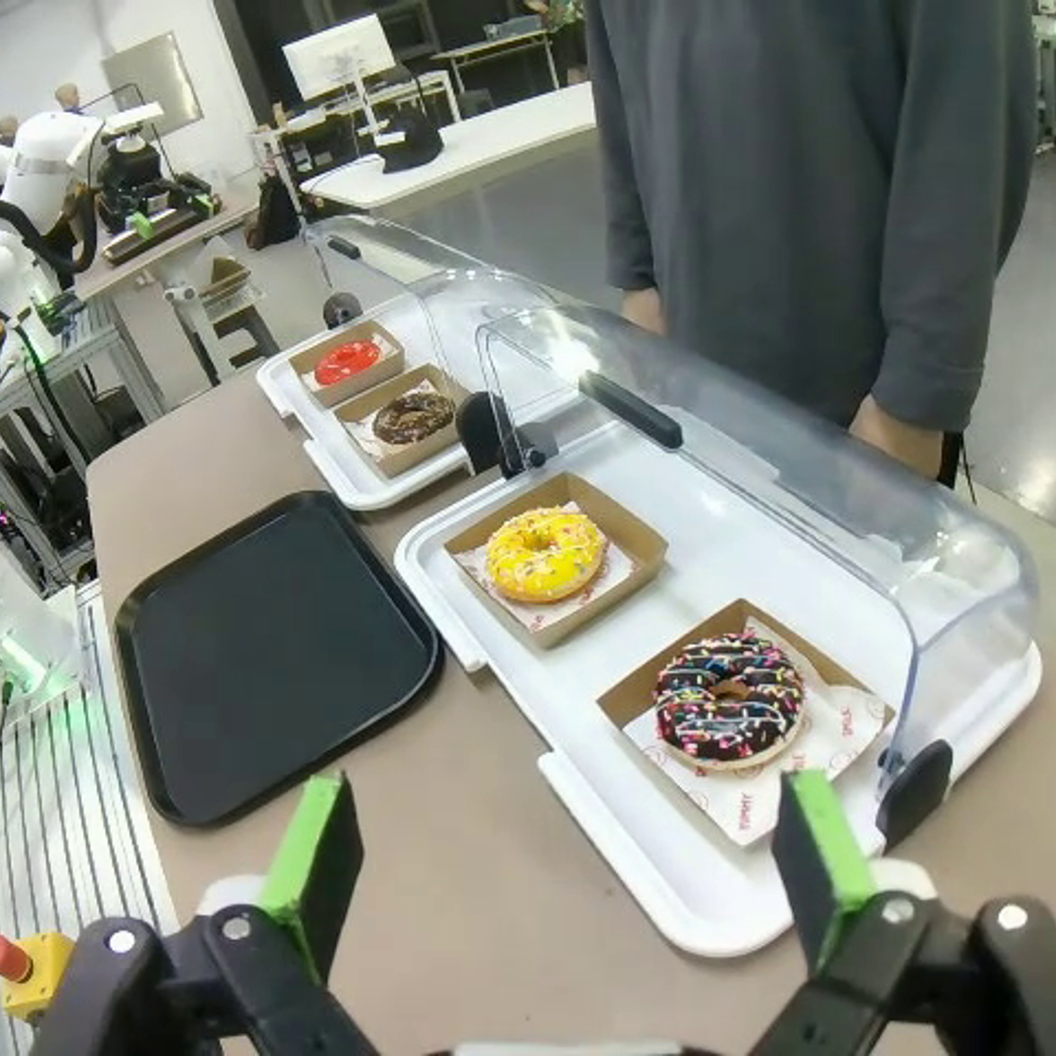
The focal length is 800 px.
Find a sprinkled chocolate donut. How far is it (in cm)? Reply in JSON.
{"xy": [733, 691], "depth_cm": 45.9}
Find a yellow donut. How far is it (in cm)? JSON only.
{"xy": [546, 551], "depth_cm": 60.1}
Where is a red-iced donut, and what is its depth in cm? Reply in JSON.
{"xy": [350, 357], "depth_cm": 96.9}
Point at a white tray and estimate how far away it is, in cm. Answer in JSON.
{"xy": [713, 896], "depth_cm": 40.0}
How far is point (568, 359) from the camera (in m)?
0.508
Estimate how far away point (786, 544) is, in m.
0.595
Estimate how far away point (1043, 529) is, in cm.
153.5
